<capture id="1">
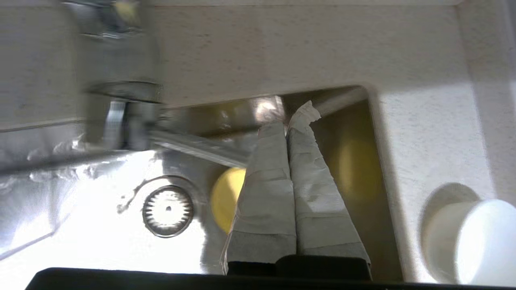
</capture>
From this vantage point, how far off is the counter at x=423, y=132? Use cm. 32 cm.
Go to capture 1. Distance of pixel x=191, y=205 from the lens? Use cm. 44 cm.
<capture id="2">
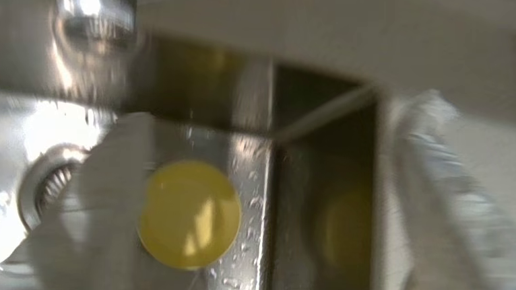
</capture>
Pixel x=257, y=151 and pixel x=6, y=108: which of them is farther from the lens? Pixel x=257, y=151.
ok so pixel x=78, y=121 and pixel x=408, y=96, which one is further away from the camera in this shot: Pixel x=78, y=121.
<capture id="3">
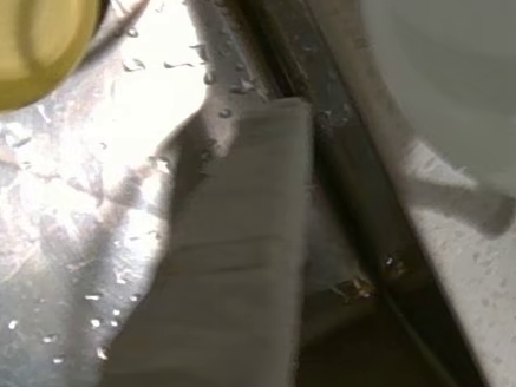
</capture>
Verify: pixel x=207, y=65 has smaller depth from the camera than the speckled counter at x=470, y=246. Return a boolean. False
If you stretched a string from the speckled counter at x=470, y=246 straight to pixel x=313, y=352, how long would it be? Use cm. 24 cm.
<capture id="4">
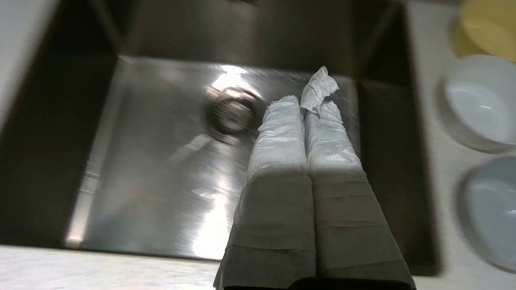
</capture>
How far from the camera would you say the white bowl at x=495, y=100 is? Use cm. 44 cm.
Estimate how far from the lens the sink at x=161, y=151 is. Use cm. 65 cm.
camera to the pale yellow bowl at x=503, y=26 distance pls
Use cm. 48 cm.
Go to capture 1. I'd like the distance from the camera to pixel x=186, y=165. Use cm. 44 cm.
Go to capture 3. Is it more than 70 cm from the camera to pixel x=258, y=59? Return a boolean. False
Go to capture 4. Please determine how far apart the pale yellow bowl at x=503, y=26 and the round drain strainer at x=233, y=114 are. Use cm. 46 cm.
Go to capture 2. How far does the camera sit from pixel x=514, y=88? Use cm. 47 cm.
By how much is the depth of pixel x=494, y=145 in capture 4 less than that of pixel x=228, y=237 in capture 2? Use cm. 12 cm.
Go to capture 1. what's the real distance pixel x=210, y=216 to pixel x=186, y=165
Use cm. 10 cm.
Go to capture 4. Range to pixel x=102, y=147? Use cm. 64 cm.
